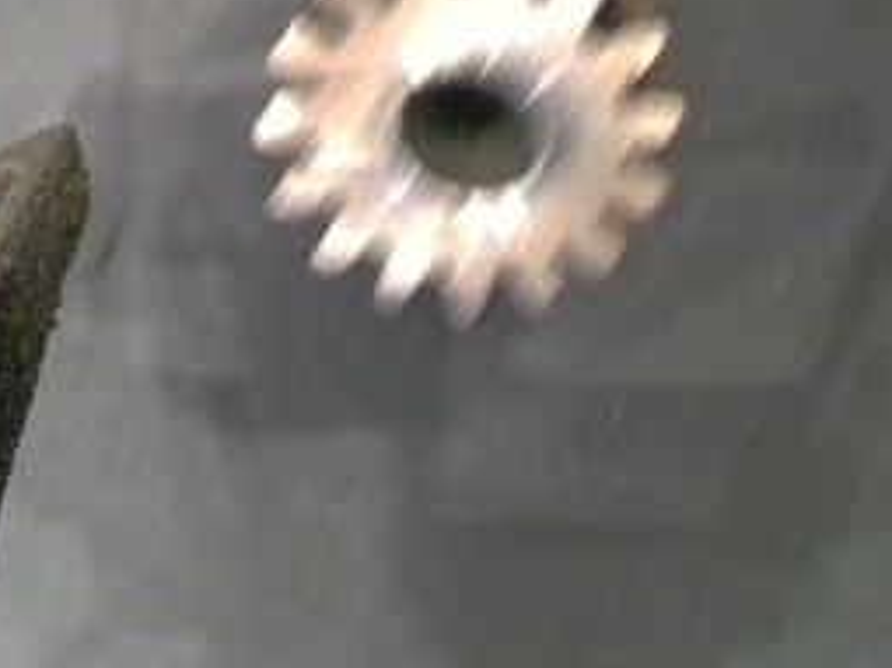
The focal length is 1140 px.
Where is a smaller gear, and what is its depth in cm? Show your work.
Position in the image: (529, 176)
Edges: (314, 0), (626, 242)
Apparent span = √((626 − 314)² + (242 − 0)²) = 395 px
Actual span ≈ 4.1 cm
Distance = focal length × actual span ÷ apparent span = 1140 × 4.1 ÷ 395 = 11.8 cm
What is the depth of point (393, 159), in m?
0.12
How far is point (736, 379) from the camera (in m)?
0.16
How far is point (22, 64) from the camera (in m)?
0.14
